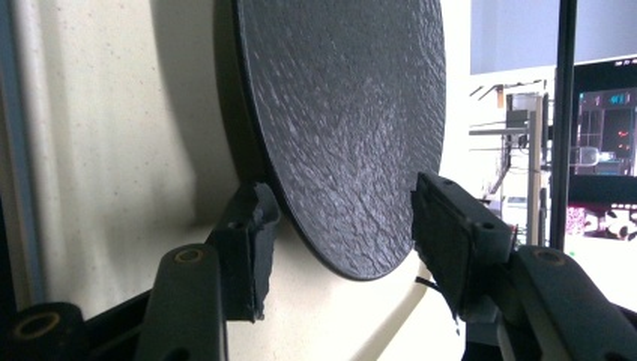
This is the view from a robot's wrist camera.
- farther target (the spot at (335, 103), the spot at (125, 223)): the spot at (335, 103)
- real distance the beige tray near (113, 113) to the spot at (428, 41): 23.9 cm
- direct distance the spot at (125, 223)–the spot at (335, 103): 10.9 cm
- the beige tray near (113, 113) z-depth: 8.5 cm
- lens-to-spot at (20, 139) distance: 7.1 cm
